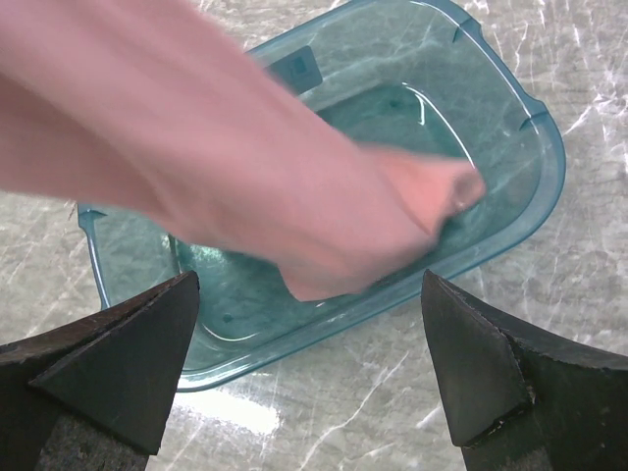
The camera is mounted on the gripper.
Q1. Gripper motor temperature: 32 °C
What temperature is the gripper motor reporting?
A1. The gripper motor is reporting 32 °C.

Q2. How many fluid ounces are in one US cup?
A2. 8 fluid ounces

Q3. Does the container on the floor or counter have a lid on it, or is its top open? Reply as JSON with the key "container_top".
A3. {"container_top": "open"}

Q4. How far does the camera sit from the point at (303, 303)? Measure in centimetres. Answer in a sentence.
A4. The camera is 35.0 cm from the point at (303, 303).

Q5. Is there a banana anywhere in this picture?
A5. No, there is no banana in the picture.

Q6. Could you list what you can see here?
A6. I can see a pink cloth, a translucent teal plastic bin, two dark gripper fingers and a grey marbled surface.

